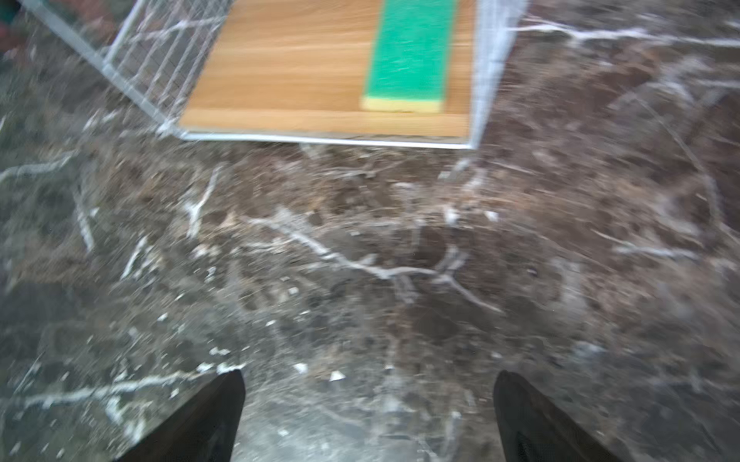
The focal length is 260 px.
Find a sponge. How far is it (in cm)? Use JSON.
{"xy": [407, 77], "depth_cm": 21.9}
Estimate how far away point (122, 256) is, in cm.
25.3
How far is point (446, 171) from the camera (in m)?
0.23
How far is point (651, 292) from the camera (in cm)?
17.4
